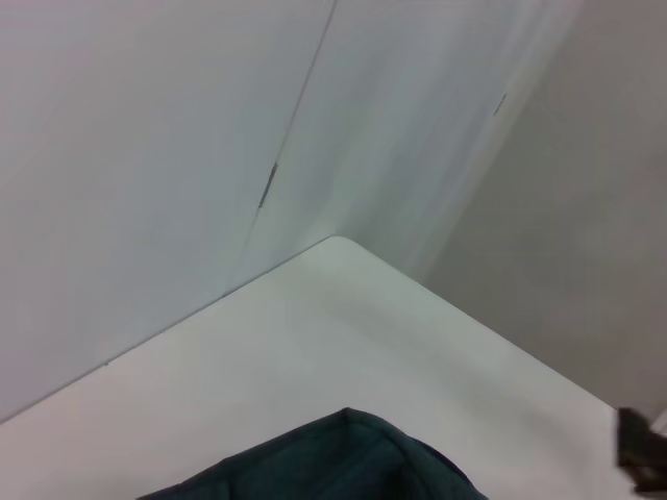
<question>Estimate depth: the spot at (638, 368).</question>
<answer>1657 millimeters</answer>
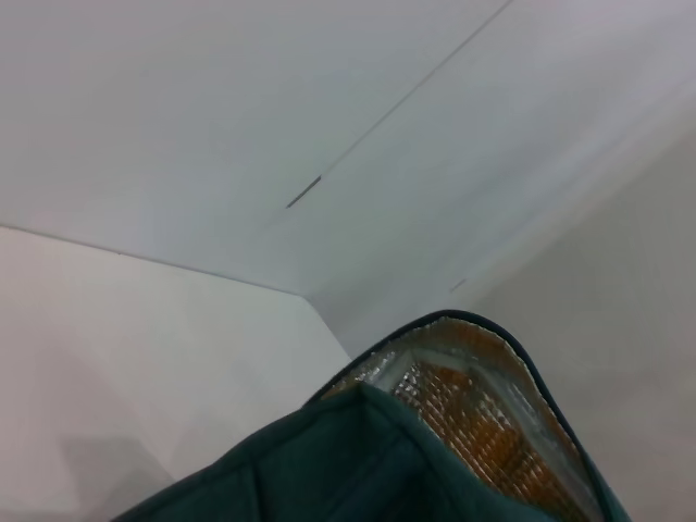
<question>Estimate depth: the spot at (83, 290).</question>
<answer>459 millimeters</answer>
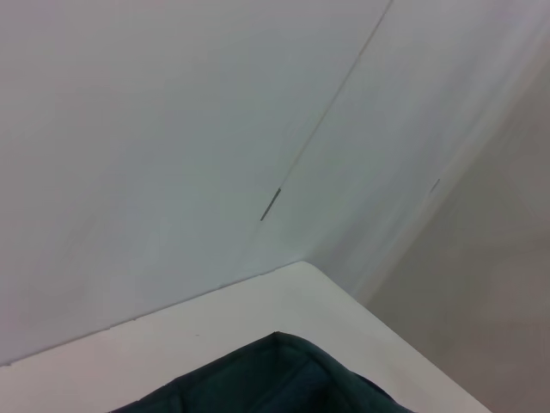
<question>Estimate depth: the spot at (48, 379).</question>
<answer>408 millimeters</answer>
